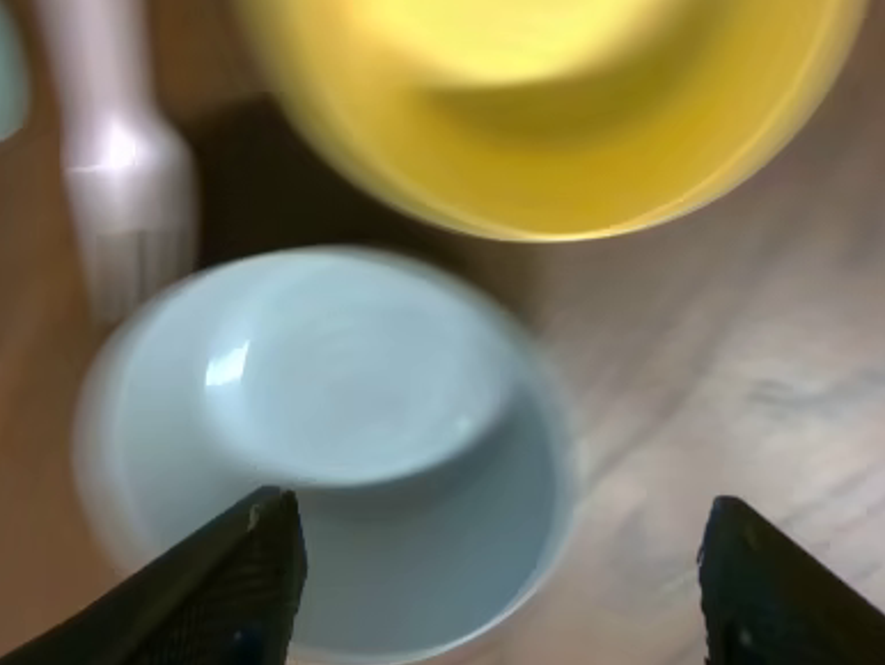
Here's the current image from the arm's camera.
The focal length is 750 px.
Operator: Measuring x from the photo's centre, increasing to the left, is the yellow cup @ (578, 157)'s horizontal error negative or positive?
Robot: negative
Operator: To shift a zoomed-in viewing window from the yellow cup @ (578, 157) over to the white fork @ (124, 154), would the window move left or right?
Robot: left
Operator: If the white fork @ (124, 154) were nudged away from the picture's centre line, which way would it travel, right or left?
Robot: left
